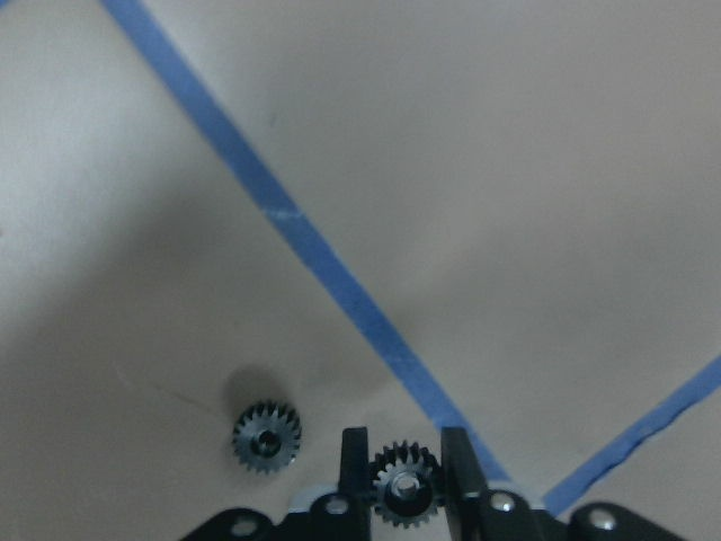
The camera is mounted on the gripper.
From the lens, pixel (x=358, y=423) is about 178 millimetres away.
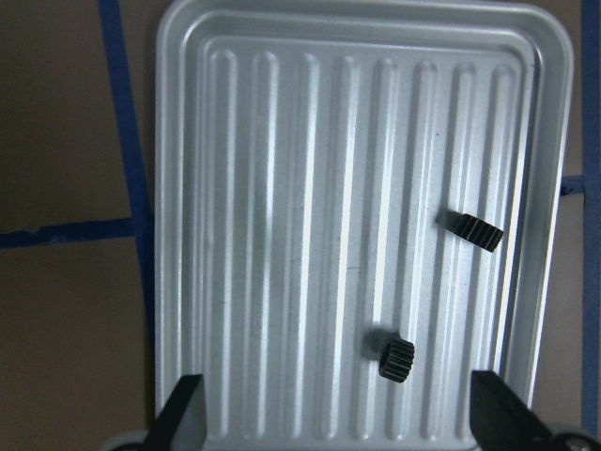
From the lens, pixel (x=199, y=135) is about 220 millimetres away.
